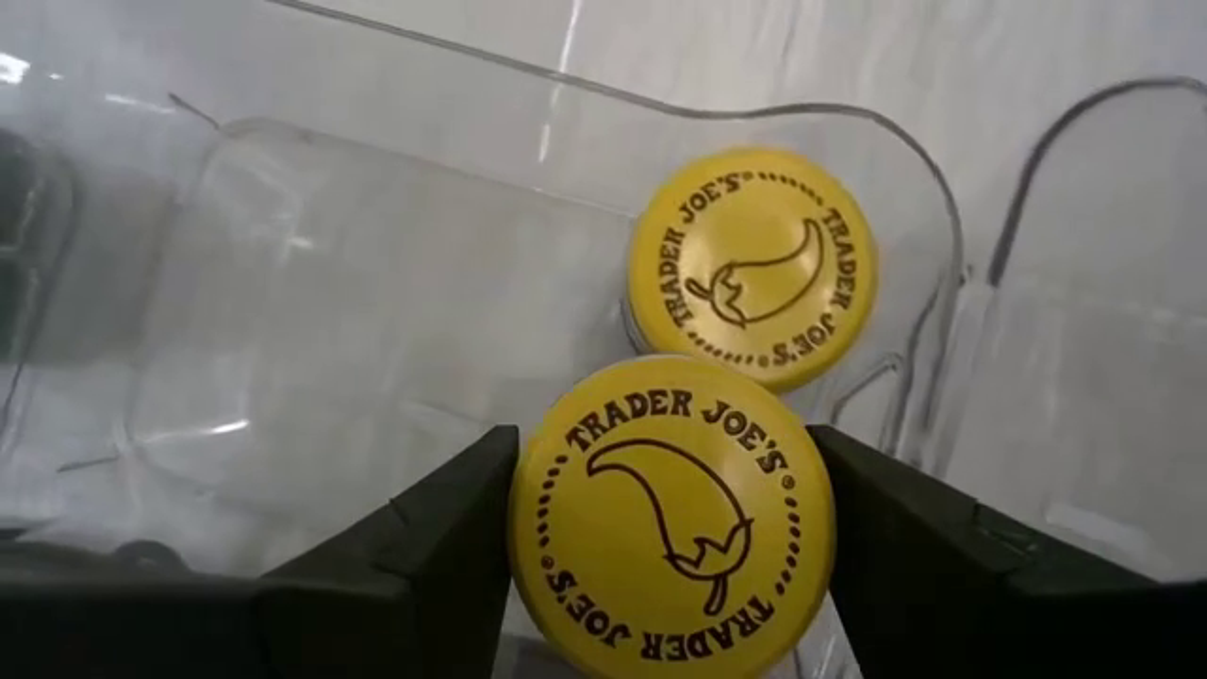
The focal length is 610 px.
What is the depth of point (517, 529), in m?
0.088
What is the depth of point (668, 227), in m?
0.122
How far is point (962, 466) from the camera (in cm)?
23.0
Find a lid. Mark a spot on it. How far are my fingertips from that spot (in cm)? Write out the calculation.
Where the fingertips would meet: at (665, 452), depth: about 11.0 cm
Lid: at (672, 502), depth: about 8.6 cm
Forward = object depth - fingertip depth = 8.6 - 11.0 = -2.4 cm
Right of the fingertips: about -0.1 cm
Down from the fingertips: about 0.3 cm
Distance = sqrt(forward^2 + right^2 + down^2) = sqrt((-2.4)^2 + (-0.1)^2 + 0.3^2) = 2.4 cm
